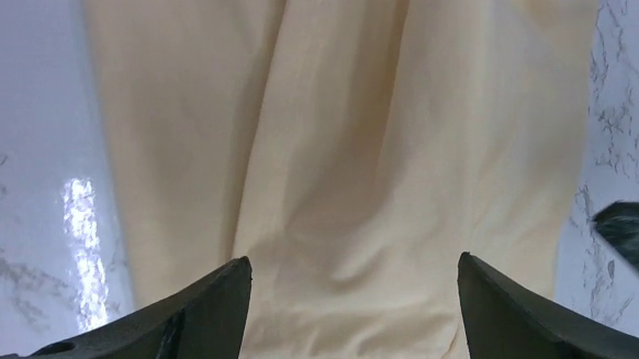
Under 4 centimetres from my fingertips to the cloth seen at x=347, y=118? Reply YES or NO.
NO
